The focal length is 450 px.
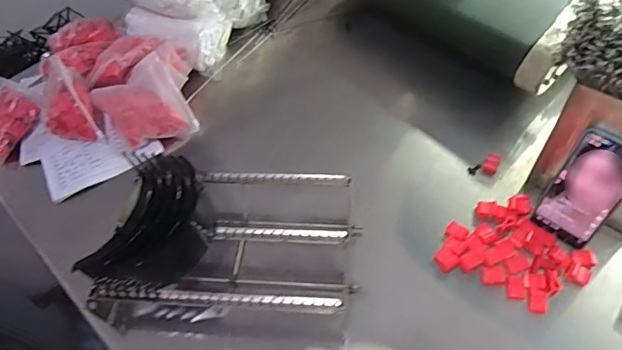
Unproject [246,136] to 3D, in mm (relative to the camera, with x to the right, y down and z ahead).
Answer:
(-111, -68, 782)

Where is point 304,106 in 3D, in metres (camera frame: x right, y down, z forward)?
(-0.011, -0.121, 0.794)

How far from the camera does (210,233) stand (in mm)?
583

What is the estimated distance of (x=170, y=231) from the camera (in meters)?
0.51

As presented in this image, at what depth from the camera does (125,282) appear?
0.54 metres

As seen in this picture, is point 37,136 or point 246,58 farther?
point 246,58

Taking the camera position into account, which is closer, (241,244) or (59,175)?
(241,244)

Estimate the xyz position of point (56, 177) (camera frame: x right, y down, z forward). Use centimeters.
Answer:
(-39.1, 0.4, 71.0)

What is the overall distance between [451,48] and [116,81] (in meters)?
0.56

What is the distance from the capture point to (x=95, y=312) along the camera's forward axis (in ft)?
1.86

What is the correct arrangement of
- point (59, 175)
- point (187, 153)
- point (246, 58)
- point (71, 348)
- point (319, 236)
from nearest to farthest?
point (319, 236) → point (59, 175) → point (187, 153) → point (246, 58) → point (71, 348)

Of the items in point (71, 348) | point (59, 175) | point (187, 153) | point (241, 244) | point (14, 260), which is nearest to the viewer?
point (241, 244)

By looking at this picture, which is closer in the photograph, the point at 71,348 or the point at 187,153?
the point at 187,153

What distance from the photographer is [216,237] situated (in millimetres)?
578

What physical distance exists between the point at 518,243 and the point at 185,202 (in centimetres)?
43.0

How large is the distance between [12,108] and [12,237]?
0.51 m

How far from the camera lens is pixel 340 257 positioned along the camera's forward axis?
2.053 feet

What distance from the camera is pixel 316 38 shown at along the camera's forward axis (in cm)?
88.8

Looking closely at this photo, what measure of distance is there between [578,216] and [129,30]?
2.692ft

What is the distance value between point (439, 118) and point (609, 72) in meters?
0.37

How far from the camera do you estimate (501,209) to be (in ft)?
2.02

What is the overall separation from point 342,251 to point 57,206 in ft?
1.42

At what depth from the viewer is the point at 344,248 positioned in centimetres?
62.6
